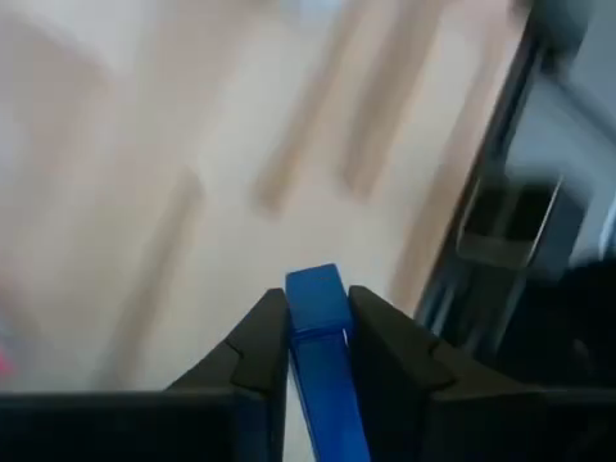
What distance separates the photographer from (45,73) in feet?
0.497

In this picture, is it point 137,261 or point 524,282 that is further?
point 524,282

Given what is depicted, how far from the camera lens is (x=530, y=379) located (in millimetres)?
218

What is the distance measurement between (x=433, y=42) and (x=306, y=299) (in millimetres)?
186

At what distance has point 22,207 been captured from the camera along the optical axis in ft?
0.495

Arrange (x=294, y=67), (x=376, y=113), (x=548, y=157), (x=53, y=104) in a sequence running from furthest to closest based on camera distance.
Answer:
(x=548, y=157)
(x=376, y=113)
(x=294, y=67)
(x=53, y=104)

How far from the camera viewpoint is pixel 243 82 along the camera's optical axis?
0.607ft

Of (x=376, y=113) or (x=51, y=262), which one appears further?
(x=376, y=113)

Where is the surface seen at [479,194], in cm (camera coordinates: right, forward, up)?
(9.4, 23.5, 2.0)

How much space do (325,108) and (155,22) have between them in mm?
84

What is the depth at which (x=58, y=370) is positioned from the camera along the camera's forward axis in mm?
159

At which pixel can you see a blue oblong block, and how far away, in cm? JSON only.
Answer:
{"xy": [317, 372], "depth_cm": 9.3}

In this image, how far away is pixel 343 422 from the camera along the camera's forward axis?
0.095m

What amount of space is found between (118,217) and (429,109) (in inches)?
6.63

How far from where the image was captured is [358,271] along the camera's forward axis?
21.8 cm

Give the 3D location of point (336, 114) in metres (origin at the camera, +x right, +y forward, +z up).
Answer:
(0.014, 0.206, 0.057)

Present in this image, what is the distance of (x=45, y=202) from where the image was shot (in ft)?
0.505
